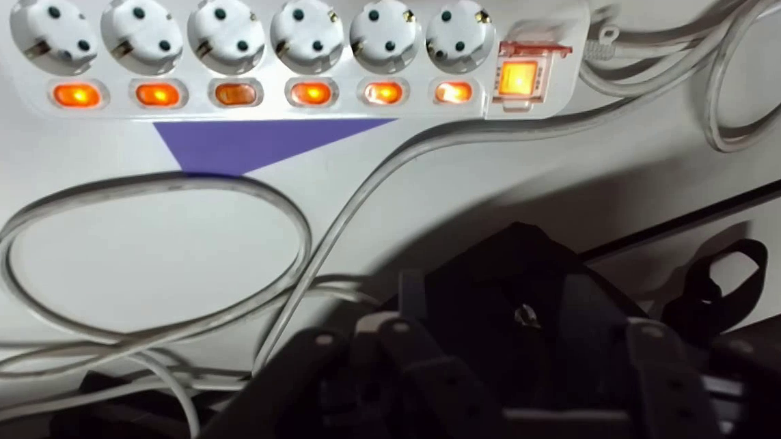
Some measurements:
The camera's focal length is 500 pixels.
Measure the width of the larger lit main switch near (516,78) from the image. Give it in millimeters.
22 mm
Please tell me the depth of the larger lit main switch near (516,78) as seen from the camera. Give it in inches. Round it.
12 in
